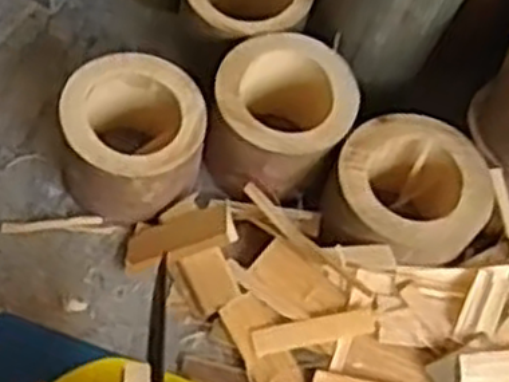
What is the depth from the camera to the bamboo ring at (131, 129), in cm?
63.8
